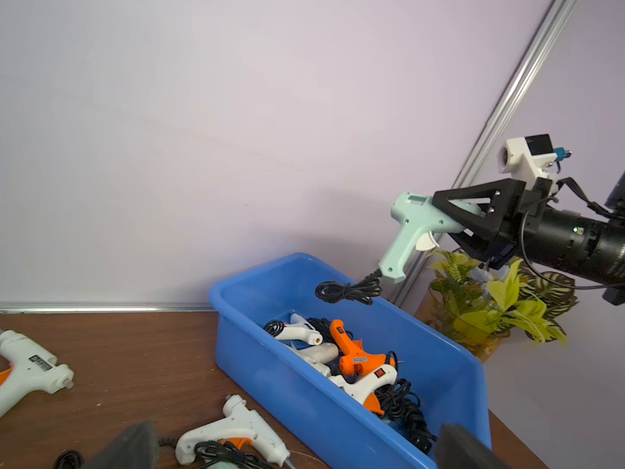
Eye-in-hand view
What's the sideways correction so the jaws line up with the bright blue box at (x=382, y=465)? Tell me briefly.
Estimate: 4.1 in right.

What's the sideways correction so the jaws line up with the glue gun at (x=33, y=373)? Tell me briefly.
Estimate: 11.9 in left.

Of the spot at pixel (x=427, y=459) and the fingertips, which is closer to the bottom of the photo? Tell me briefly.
The spot at pixel (x=427, y=459) is closer to the bottom edge than the fingertips.

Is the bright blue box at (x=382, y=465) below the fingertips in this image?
Yes.

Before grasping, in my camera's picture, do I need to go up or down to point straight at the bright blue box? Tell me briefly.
Nudge it down.

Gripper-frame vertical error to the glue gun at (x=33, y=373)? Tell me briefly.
It's 7.0 in down in the gripper's frame.

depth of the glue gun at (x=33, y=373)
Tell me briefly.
The camera is 13.6 in from the glue gun at (x=33, y=373).

